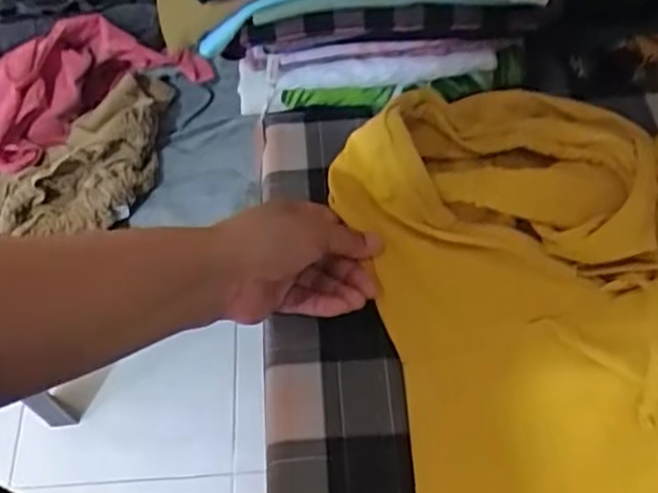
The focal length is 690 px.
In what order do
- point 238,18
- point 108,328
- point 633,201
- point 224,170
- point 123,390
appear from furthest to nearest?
1. point 123,390
2. point 224,170
3. point 238,18
4. point 633,201
5. point 108,328

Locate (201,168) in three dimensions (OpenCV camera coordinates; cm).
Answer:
(-19.2, -11.8, 103.7)

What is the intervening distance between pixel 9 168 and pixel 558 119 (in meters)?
0.80

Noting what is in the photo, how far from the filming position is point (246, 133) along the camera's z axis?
40.41 inches

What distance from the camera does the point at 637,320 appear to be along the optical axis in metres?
0.43

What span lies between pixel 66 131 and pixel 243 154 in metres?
0.27

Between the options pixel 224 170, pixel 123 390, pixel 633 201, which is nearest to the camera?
pixel 633 201

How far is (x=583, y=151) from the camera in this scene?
0.49m

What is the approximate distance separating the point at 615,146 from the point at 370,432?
26.2cm

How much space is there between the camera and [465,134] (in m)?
0.51

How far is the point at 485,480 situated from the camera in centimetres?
40.3

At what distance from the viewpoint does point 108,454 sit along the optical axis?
1.43 metres

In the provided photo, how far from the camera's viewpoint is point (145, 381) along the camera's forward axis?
140.0cm

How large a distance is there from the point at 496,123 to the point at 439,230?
0.10 meters

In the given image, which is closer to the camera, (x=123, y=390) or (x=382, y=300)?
(x=382, y=300)

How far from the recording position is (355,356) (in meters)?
0.45

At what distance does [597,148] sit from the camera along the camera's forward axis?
0.49m

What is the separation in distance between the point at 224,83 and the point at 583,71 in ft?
2.08

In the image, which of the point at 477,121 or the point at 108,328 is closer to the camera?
the point at 108,328

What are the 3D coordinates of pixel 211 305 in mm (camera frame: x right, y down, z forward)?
(-69, 35, 407)

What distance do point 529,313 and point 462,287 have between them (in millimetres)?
46

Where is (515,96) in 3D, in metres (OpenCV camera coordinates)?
(0.139, -0.112, 0.511)

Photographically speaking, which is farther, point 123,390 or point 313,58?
point 123,390
